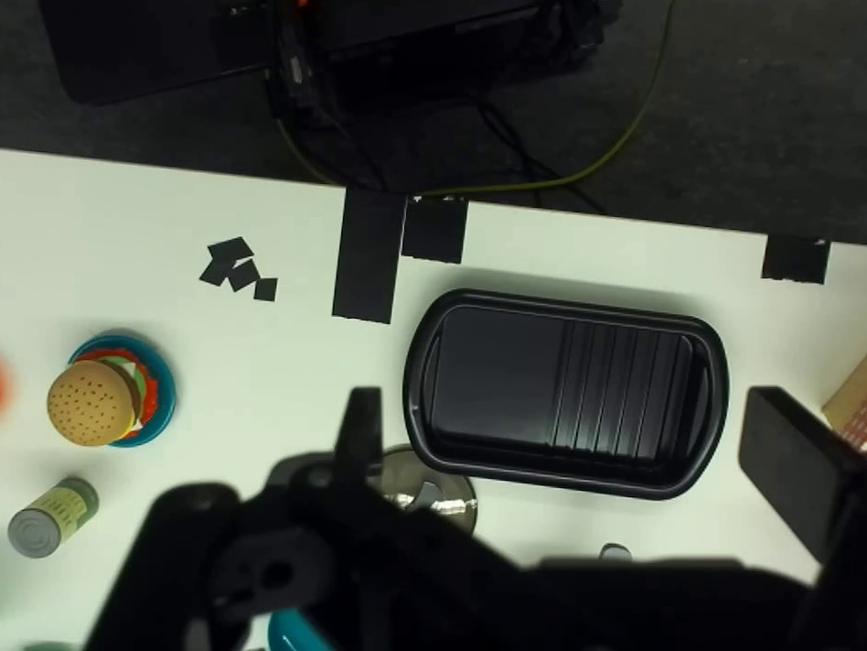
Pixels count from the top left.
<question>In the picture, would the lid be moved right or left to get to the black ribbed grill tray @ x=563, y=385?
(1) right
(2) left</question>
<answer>1</answer>
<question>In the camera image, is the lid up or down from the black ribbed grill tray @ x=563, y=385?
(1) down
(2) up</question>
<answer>1</answer>
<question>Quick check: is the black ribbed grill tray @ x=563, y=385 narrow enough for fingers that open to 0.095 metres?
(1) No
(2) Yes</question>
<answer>1</answer>
